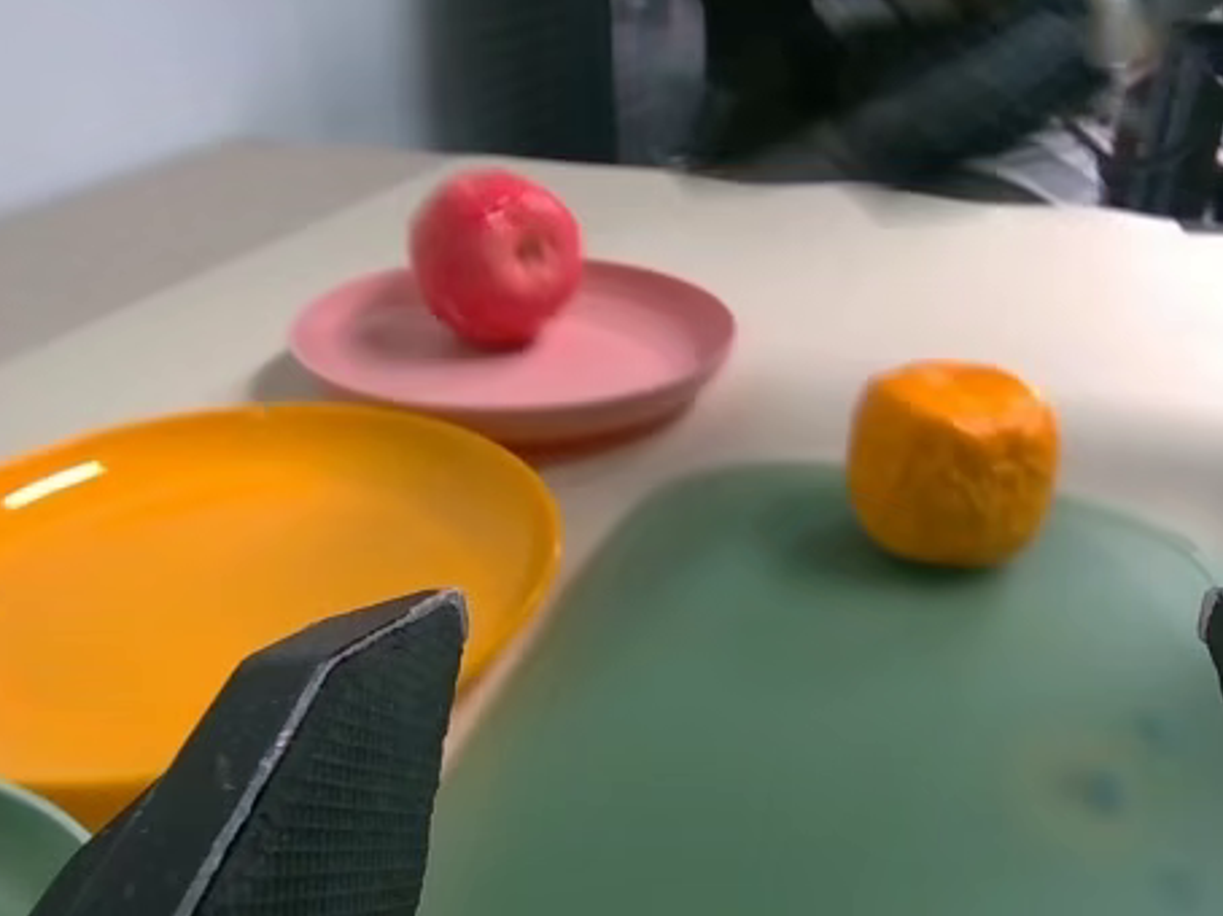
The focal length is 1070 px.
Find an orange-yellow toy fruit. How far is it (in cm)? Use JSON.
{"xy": [957, 443], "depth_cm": 31.7}
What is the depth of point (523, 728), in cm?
27.4
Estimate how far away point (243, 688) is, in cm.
7.4
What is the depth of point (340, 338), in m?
0.483
